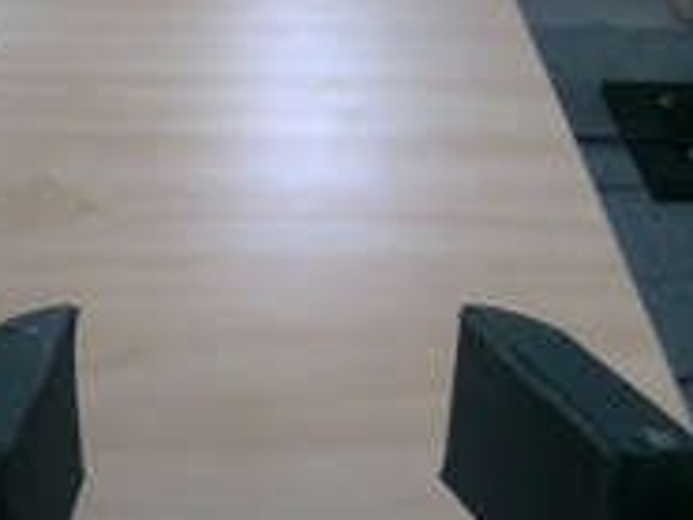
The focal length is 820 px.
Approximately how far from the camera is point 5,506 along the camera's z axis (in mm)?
66

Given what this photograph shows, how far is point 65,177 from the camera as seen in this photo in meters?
0.276

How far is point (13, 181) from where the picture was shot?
27.2cm

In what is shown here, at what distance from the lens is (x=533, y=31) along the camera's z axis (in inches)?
65.97

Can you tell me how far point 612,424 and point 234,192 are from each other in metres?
0.214

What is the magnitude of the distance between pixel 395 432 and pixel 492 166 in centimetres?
12.1

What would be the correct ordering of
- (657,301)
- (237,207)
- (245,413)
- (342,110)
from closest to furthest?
(245,413), (237,207), (342,110), (657,301)

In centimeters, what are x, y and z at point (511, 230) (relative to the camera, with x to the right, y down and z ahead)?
(5.2, -0.9, 28.0)

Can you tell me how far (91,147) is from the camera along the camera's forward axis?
28.9 cm

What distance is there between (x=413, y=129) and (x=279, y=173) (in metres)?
0.057

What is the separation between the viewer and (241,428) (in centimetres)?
21.3

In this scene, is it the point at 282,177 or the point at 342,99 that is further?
the point at 342,99

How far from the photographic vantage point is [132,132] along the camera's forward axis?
0.974 ft

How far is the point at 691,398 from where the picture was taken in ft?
3.701

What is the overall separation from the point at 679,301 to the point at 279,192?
1084mm

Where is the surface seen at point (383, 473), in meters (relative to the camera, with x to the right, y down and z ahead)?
(0.009, 0.055, 0.210)

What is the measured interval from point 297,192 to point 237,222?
25 millimetres

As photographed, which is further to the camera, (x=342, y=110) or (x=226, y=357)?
(x=342, y=110)

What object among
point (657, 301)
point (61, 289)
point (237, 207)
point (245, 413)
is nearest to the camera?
point (245, 413)

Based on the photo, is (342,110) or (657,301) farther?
(657,301)

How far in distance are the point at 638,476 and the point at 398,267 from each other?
0.623 feet

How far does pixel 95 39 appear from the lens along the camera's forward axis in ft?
1.112

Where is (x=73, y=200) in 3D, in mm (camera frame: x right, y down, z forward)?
(-93, -21, 269)
